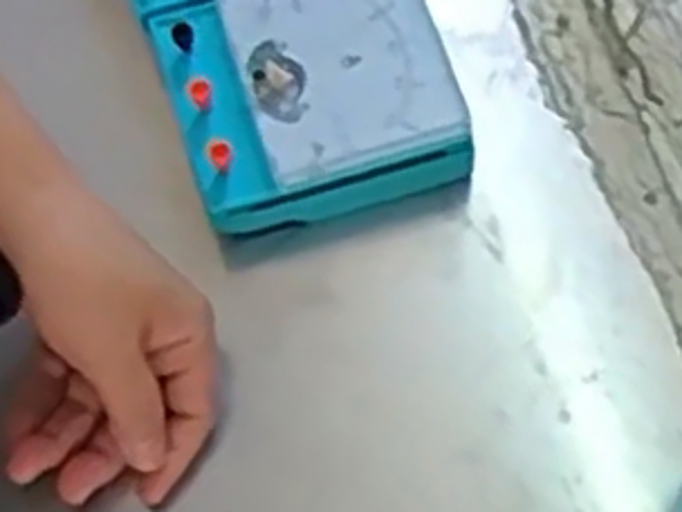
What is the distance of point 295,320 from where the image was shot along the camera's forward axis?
0.58 metres

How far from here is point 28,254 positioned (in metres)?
0.52

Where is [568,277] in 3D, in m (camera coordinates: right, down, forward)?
(0.096, 0.009, 0.594)

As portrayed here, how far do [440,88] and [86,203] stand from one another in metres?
0.15

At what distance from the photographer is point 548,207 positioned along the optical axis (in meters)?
0.61

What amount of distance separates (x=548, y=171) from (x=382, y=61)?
88 millimetres

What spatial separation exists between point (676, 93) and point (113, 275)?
0.876ft

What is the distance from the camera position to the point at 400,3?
611 millimetres

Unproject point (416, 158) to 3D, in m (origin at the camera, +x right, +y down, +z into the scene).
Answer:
(0.031, -0.040, 0.588)

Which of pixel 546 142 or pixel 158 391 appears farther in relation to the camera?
pixel 546 142

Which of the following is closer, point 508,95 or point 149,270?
point 149,270

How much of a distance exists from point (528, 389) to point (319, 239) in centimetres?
11.0

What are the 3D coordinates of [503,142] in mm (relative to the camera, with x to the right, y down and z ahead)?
(72, -50, 625)

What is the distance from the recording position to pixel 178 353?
544 millimetres

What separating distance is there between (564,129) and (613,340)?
4.01 inches

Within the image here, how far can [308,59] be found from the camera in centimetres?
60.0

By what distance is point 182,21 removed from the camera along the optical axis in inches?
24.01

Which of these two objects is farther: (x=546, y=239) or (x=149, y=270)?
(x=546, y=239)

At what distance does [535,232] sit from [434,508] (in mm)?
130

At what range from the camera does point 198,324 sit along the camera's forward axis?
1.804 feet

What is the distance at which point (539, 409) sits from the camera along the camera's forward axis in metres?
0.57
